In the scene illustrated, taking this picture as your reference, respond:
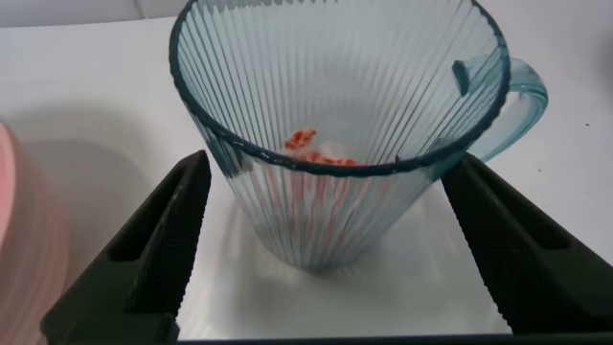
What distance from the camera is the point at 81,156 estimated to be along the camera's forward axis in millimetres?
184

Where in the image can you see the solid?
(303, 137)

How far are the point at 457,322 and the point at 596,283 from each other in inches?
3.43

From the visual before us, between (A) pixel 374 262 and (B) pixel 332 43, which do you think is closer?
(B) pixel 332 43

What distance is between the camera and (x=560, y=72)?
22.5 cm

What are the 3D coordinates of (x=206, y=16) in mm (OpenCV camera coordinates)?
(-28, -46, 91)

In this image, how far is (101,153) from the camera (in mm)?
185

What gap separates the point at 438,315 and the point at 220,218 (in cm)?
11.6

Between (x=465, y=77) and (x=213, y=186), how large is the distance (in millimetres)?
134

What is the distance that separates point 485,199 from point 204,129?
82 millimetres

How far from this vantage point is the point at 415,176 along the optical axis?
0.06m

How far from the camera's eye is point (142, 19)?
0.907 ft

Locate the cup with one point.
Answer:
(334, 144)

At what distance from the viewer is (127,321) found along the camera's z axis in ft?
0.20

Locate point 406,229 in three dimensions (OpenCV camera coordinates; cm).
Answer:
(5.6, 3.1, 16.2)

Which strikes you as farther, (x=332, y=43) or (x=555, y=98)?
(x=555, y=98)

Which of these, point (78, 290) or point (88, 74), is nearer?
point (78, 290)

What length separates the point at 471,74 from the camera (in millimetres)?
88

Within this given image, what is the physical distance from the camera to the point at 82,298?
6.5 cm
